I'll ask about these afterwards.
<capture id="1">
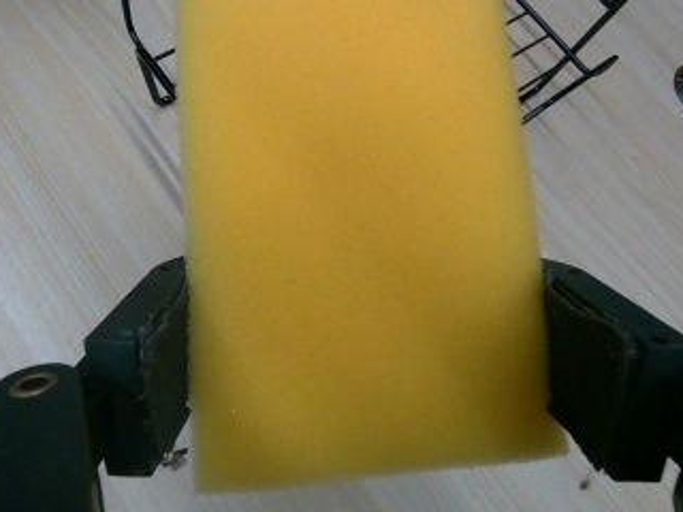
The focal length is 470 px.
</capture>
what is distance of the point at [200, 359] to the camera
Maybe 0.083 meters.
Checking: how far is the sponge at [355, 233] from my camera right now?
The sponge at [355, 233] sits about 0.086 meters away.
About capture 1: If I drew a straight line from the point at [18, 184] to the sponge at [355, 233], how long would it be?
Looks like 0.203 meters.
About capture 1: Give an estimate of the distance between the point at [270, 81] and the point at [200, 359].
Best guess: 0.054 meters.
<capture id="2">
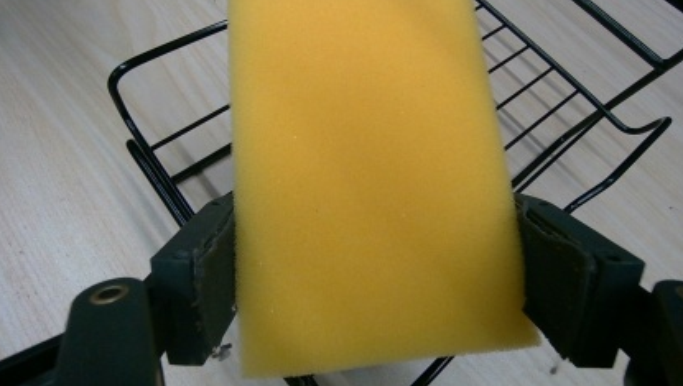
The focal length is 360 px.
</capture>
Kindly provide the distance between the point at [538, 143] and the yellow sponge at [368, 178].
I get 0.169 meters.
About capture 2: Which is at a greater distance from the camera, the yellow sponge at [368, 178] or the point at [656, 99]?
The point at [656, 99] is deeper.
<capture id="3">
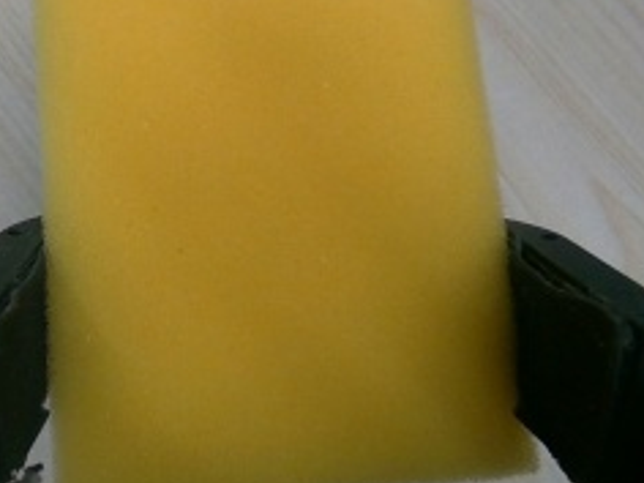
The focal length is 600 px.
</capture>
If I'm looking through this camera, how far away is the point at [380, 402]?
0.087 meters.
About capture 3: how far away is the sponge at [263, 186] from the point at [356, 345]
I'd say 0.026 meters.
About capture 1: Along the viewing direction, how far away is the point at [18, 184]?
Estimated at 0.213 meters.
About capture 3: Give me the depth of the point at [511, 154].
0.178 meters, roughly.
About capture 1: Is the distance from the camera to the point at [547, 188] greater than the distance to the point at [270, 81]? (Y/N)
Y
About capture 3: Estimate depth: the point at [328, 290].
Around 0.086 meters.
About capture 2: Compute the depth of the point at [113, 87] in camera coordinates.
It's roughly 0.131 meters from the lens.
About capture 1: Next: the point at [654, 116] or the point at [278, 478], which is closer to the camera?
The closer one is the point at [278, 478].
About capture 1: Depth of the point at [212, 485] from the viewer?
Maybe 0.082 meters.
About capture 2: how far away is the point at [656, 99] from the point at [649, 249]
~0.115 meters
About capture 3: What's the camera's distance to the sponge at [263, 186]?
I'd say 0.085 meters.
